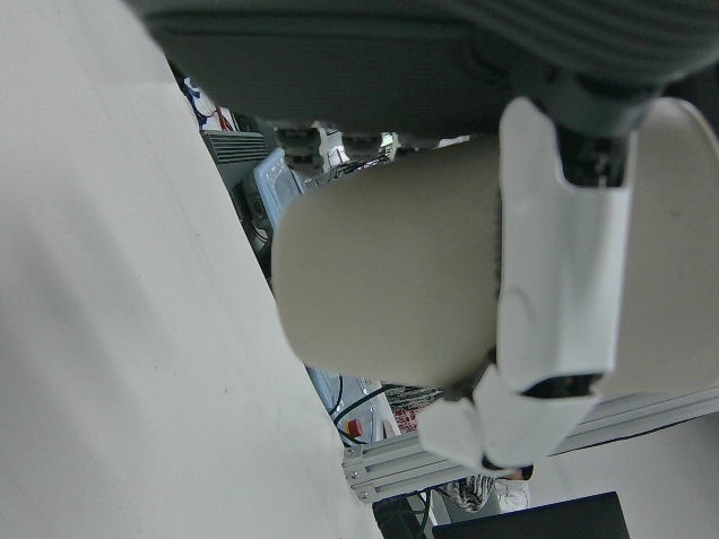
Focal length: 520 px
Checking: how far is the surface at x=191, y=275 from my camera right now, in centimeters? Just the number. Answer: 42
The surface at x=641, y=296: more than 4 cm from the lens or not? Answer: yes
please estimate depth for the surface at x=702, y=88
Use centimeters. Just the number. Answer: 10
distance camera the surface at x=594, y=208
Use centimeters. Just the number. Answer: 7
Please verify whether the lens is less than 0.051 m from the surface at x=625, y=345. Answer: no
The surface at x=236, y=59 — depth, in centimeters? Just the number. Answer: 8
